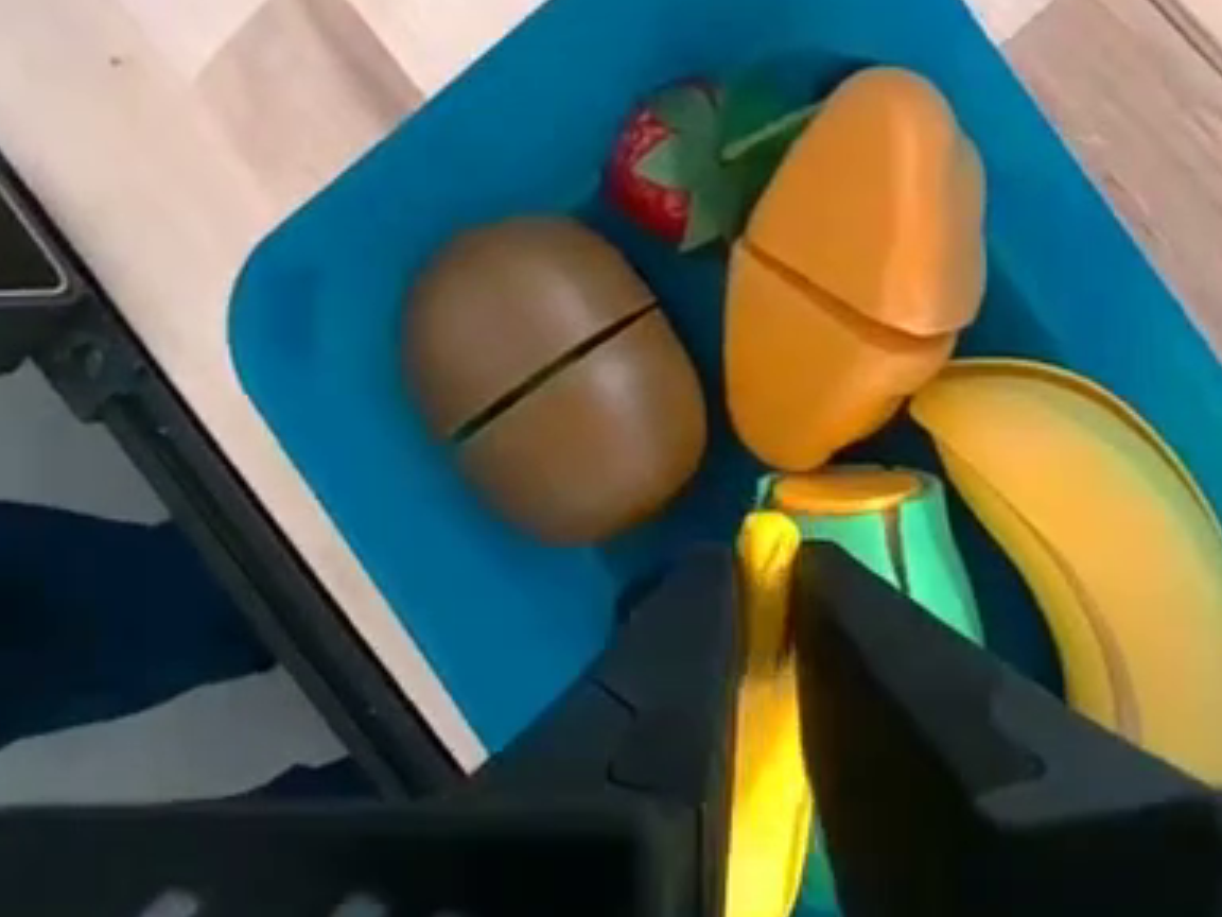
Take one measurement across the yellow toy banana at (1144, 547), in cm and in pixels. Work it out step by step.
Real size ~ 3.4 cm
Opposite edges: (1037, 607), (1210, 512)
Apparent size = sqrt((1210 - 1037)**2 + (607 - 512)**2) = 197 px
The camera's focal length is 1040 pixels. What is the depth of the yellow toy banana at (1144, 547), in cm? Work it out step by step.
Depth = focal length * real size / apparent size = 1040 * 3.4 / 197 = 17.9 cm
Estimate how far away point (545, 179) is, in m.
0.186
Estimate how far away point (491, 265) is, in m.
0.184
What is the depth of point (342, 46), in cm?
23.8
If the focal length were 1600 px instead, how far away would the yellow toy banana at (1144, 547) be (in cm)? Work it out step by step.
Depth = focal length * real size / apparent size = 1600 * 3.4 / 197 = 27.6 cm
